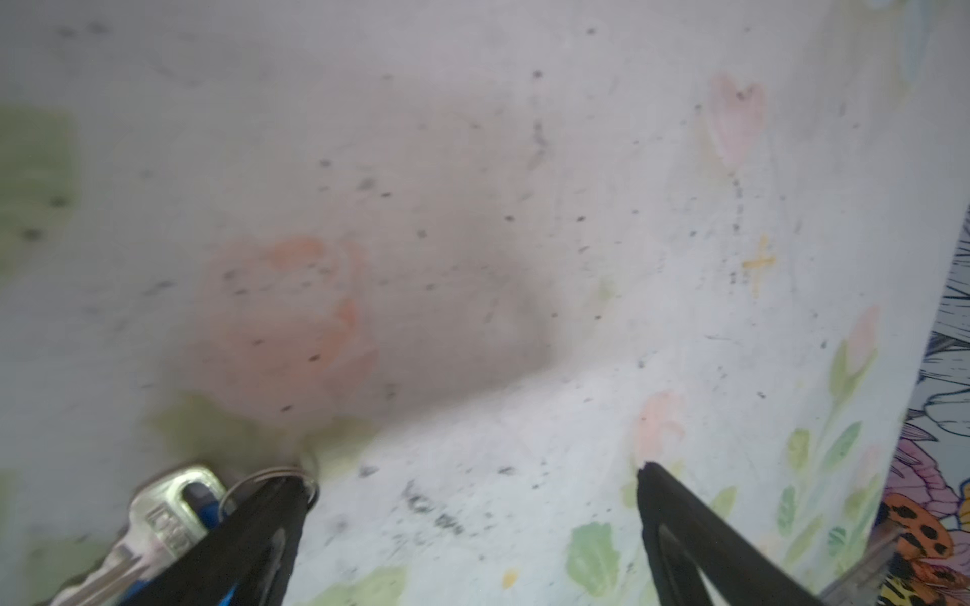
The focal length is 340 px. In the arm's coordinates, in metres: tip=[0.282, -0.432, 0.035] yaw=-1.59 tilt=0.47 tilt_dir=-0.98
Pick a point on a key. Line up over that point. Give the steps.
Key: at (166, 528)
Going straight down, the gripper lands at: (444, 442)
Offset right in the picture ~ -0.074 m
Offset up in the picture ~ -0.004 m
Picture right, in the arm's axes = (cos(yaw), sin(yaw)) = (cos(-1.59), sin(-1.59)) = (-0.019, -1.000)
Picture up, in the arm's axes = (-sin(yaw), cos(yaw)) = (1.000, -0.019)
Move = offset right * picture right + offset up * picture up = -0.074 * (-0.019, -1.000) + (-0.004) * (1.000, -0.019) = (-0.003, 0.074) m
Target = tip + move = (0.282, -0.432) + (-0.003, 0.074) = (0.279, -0.358) m
Distance to move = sqrt((-0.003)**2 + 0.074**2) = 0.074 m
Lined up already (within 0.02 m)? 0.074 >= 0.02, so no
